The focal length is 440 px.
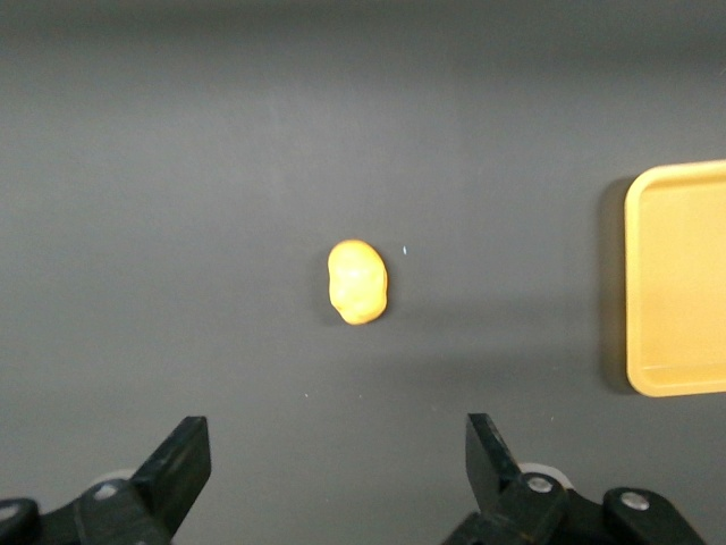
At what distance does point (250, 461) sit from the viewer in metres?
0.56

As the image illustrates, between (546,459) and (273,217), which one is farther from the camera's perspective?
(546,459)

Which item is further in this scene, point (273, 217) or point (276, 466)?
point (276, 466)

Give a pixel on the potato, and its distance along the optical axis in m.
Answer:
(357, 283), 0.480 m

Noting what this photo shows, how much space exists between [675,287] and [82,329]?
2.366ft

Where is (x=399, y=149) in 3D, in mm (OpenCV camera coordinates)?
(38, -147, 504)

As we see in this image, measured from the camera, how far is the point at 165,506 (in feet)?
0.39

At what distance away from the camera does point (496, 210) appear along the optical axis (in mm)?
512

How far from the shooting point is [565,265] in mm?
520

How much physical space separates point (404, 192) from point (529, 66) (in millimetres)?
197

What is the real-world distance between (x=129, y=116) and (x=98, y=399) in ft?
1.15

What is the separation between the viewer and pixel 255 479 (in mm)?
564

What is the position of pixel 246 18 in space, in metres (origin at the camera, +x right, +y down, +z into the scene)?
(-0.134, -0.288, 0.486)

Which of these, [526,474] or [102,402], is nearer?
[526,474]

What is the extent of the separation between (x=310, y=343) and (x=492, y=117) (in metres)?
0.34

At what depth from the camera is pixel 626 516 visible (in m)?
0.09

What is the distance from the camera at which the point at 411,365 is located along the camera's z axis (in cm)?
54.0

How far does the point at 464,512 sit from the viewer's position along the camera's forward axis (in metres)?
0.57
